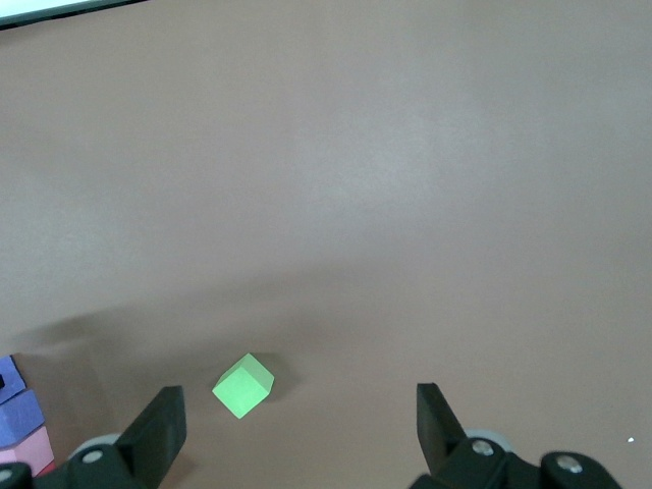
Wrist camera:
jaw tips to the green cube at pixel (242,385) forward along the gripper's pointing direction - 38.9 centimetres
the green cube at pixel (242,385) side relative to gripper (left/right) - left
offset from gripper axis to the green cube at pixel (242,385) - left: 11.0 centimetres, down: 18.9 centimetres
